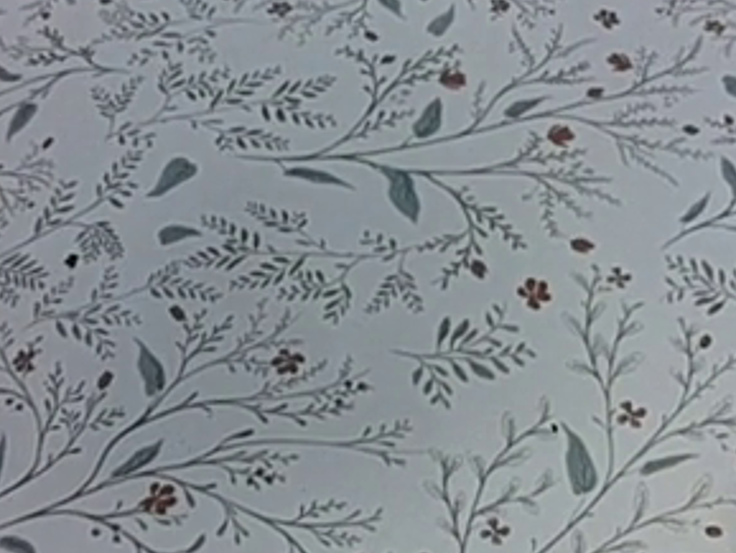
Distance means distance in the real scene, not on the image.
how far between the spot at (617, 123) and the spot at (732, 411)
~18.5 cm
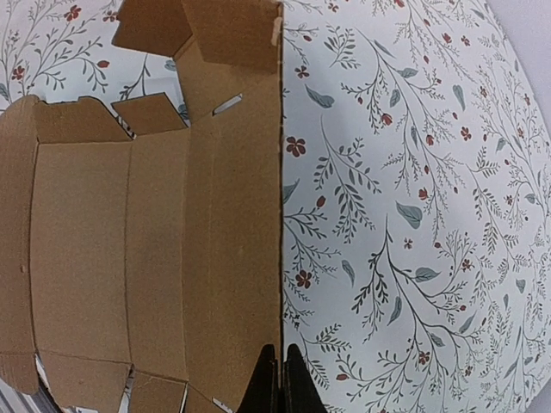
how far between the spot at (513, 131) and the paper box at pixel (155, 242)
~43.4 cm
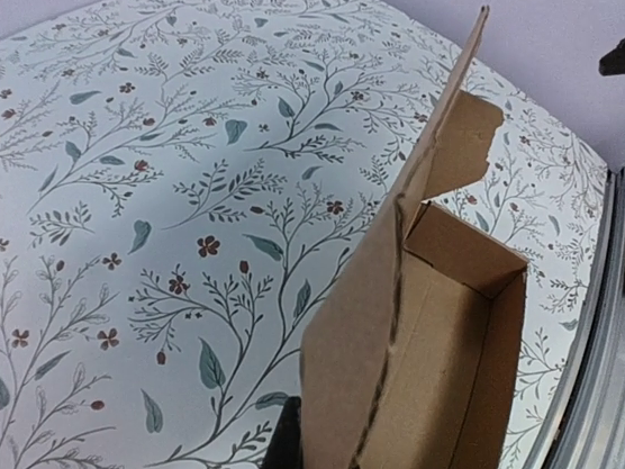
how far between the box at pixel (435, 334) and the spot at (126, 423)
~20.9 cm
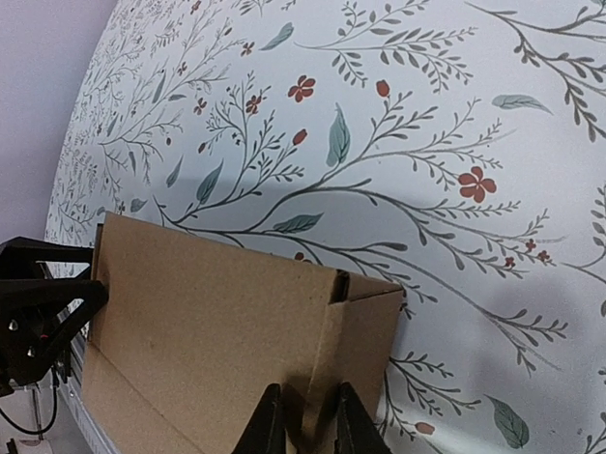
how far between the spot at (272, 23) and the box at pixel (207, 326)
~18.9 cm
